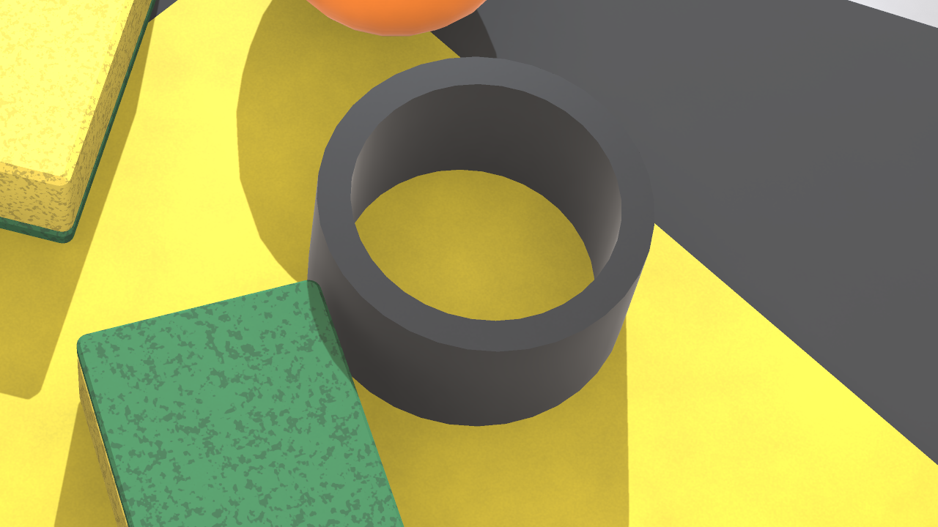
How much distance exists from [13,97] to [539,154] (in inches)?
6.04

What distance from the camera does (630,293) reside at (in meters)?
0.694

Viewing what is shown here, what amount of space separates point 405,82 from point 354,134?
0.023 metres

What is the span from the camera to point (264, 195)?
2.437ft

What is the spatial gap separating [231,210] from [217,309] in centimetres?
6.2

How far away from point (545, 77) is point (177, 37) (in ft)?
0.403

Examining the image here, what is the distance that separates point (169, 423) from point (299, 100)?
5.30 inches

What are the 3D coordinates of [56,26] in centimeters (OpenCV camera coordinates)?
(-11.9, -6.8, 72.0)

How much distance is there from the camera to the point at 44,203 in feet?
2.322

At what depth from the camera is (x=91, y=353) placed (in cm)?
67.3

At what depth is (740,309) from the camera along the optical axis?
742 millimetres

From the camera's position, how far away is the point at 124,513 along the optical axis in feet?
2.167

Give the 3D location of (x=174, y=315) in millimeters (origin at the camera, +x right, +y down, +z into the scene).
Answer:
(-80, 14, 682)

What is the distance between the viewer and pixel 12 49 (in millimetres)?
715

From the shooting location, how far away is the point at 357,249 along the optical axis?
68.2 cm

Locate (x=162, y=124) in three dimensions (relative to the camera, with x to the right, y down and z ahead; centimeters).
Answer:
(-9.2, -4.2, 75.1)

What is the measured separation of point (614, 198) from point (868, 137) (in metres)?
0.112

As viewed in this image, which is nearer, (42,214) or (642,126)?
(42,214)

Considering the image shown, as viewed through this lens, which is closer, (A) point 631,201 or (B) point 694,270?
(A) point 631,201

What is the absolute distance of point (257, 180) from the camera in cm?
74.5
